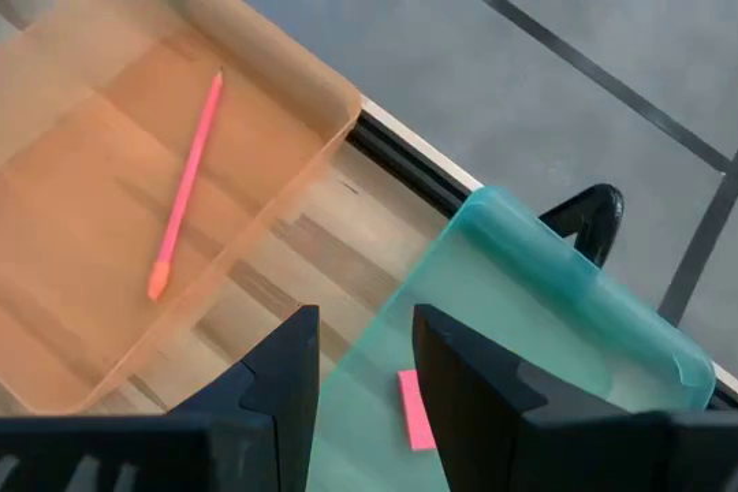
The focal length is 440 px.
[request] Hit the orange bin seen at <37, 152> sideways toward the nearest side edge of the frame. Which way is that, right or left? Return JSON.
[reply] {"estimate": "left"}
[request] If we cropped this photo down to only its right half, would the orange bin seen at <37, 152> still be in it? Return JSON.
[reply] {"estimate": "no"}
